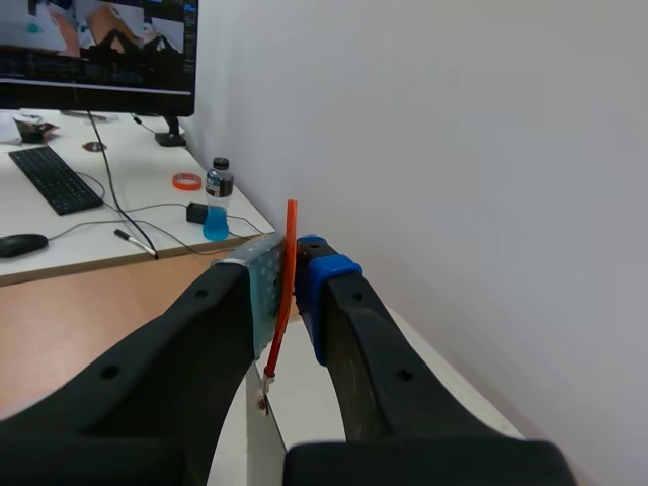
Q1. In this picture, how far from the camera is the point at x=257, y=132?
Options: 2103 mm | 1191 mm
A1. 1191 mm

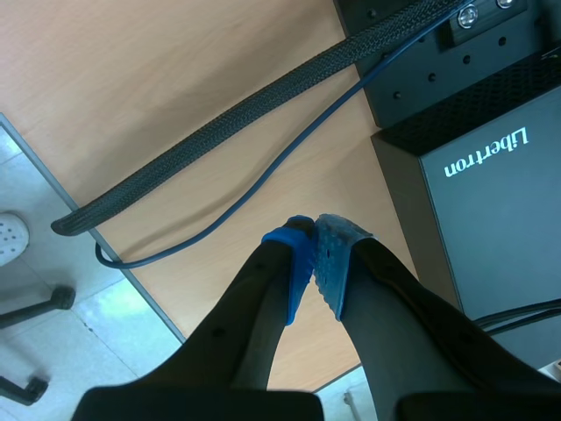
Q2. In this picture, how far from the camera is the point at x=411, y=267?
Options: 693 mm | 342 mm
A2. 342 mm

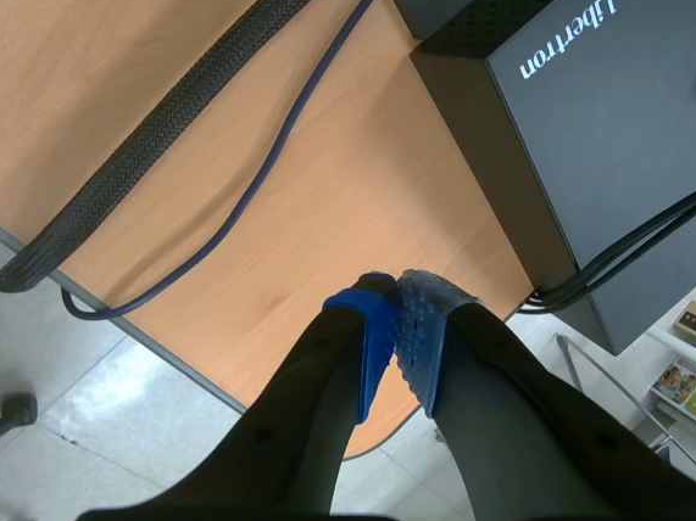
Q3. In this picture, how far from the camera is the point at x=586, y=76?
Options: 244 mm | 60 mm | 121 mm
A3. 244 mm

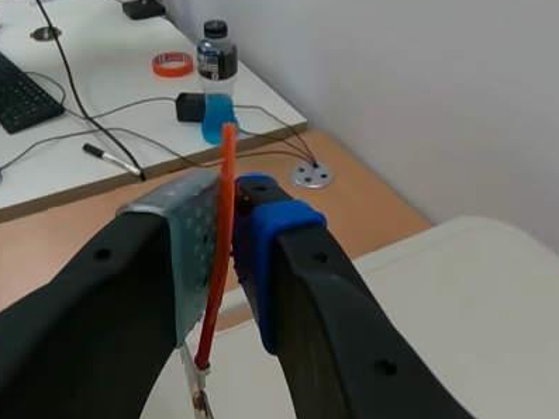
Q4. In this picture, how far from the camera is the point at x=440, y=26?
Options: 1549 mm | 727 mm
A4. 727 mm

